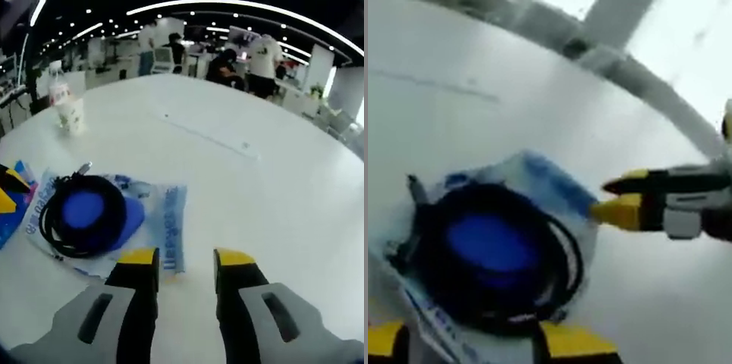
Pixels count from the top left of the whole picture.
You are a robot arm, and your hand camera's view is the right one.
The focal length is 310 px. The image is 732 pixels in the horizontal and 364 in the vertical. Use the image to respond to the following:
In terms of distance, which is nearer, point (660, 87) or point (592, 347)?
point (592, 347)

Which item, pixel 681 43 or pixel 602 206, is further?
pixel 681 43

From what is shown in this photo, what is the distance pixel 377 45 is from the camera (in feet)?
1.186

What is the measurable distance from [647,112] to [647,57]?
143.3 centimetres

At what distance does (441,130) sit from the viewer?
0.937 feet

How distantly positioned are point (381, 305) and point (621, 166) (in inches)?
17.82

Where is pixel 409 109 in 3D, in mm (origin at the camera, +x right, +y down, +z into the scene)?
(-135, -75, 283)

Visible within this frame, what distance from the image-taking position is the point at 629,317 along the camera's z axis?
247 mm

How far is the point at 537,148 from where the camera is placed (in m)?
0.378

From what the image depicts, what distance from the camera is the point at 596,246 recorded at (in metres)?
0.293

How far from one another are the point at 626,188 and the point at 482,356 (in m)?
0.197

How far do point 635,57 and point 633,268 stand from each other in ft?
8.638

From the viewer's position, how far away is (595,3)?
2.829m

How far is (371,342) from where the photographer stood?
0.245 feet

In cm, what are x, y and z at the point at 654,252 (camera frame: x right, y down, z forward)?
(13.1, 8.2, 36.6)

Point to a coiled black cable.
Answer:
(491, 253)

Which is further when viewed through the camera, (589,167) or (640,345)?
(589,167)

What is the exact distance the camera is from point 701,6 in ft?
6.779
